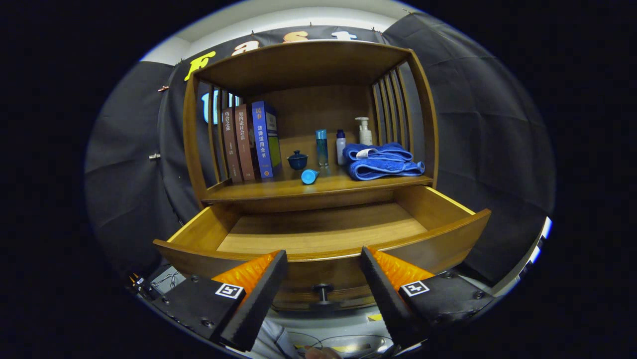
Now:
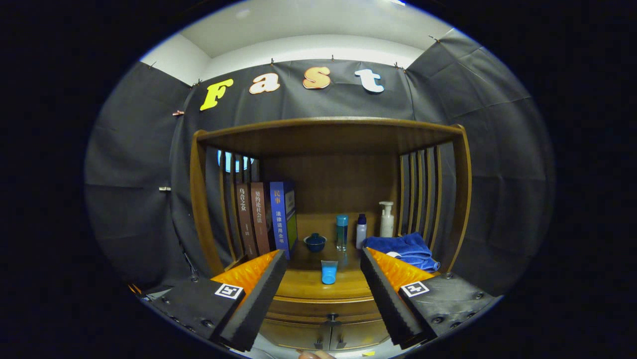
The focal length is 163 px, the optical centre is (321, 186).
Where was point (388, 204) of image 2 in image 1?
[363, 119]
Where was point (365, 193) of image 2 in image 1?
[342, 116]
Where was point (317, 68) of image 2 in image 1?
[295, 32]
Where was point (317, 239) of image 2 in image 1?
[298, 155]
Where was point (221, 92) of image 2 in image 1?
[204, 63]
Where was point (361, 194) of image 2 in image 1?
[339, 118]
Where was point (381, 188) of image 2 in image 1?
[357, 110]
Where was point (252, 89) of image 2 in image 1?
[233, 53]
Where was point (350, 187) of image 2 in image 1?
[327, 112]
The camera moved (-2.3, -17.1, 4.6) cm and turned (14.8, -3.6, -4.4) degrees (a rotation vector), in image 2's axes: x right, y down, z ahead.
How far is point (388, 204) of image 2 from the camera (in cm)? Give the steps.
Same point in image 1: (363, 119)
Lens distortion: too large to triangulate
Depth ≈ 48.6 cm
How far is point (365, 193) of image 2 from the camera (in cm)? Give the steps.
Same point in image 1: (342, 116)
Lens distortion: too large to triangulate
Depth ≈ 58.3 cm
